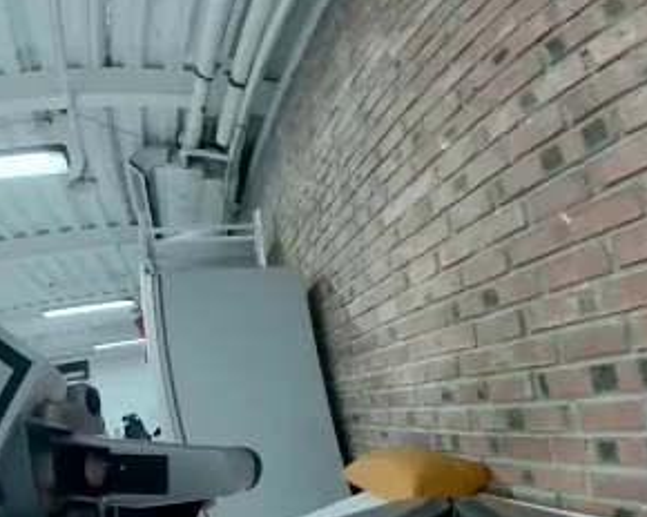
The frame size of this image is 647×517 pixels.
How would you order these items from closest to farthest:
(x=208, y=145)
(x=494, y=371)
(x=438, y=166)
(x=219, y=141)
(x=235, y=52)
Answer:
(x=494, y=371), (x=438, y=166), (x=235, y=52), (x=219, y=141), (x=208, y=145)

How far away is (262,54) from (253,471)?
1.75 m

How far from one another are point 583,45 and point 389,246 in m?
0.62

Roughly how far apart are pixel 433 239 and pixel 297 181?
984 mm

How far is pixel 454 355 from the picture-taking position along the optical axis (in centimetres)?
65.2

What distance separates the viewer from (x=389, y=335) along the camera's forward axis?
0.89 m

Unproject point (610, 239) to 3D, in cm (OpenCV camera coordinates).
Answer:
(38.0, -4.7, 35.7)

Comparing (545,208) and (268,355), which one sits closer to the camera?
(545,208)

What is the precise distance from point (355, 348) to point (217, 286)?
512 millimetres

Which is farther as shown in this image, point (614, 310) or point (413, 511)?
point (614, 310)

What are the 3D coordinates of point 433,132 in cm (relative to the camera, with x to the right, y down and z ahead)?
(22.6, -28.7, 72.5)

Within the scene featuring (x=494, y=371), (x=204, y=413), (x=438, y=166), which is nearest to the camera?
(x=494, y=371)

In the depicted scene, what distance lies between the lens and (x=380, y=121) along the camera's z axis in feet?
3.08

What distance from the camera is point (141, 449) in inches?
5.90

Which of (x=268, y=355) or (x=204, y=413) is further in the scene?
(x=268, y=355)

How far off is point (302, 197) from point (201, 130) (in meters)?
0.96

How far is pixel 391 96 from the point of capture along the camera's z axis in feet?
2.91

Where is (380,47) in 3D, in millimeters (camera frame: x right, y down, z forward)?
(127, -619, 955)

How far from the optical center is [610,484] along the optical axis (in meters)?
0.30

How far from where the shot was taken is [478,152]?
1.966ft

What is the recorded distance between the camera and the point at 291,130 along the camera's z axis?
1.71m

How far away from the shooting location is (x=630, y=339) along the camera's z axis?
313 mm

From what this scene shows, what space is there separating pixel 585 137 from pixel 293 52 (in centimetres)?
165.4
